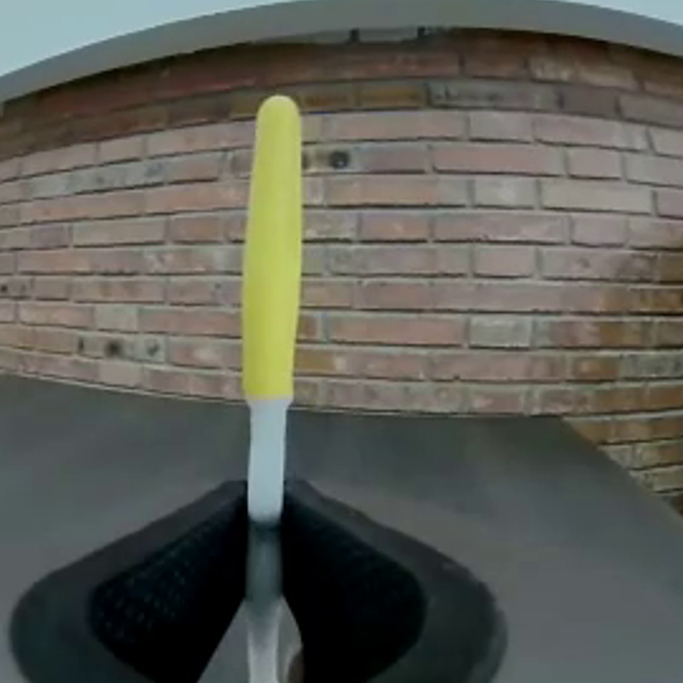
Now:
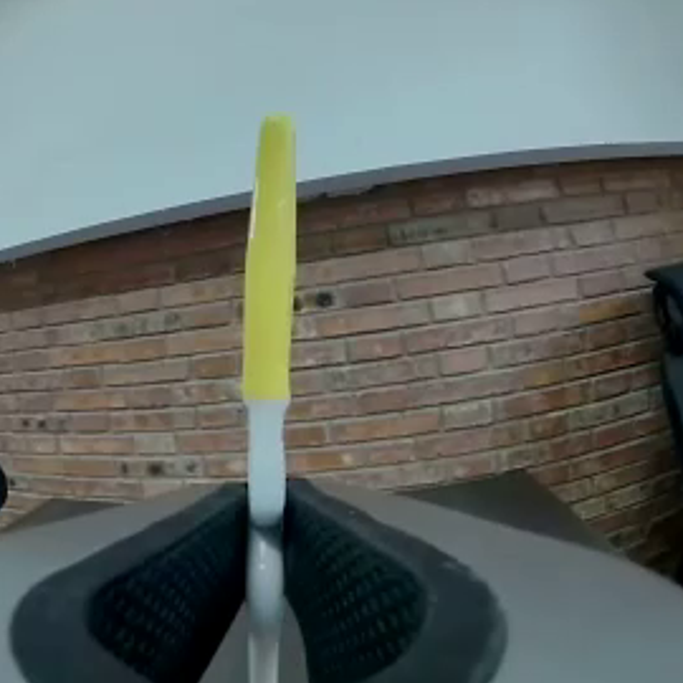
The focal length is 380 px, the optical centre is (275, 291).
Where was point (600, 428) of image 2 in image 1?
[655, 384]
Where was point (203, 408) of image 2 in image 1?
[176, 279]
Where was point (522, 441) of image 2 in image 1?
[562, 379]
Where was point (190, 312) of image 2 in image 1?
[177, 163]
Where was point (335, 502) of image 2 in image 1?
on the gripper
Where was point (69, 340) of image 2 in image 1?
[43, 193]
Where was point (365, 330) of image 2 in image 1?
[385, 202]
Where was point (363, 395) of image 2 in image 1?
[370, 285]
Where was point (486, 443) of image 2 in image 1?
[518, 374]
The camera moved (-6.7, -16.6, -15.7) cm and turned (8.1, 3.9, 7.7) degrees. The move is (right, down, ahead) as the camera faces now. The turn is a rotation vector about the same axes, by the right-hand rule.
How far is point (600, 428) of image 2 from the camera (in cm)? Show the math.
Same point in image 1: (655, 384)
Lens distortion: too large to triangulate
Depth by eye ≈ 70.9 cm
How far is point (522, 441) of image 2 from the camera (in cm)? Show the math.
Same point in image 1: (562, 379)
Lens distortion: too large to triangulate
Depth by eye ≈ 73.9 cm
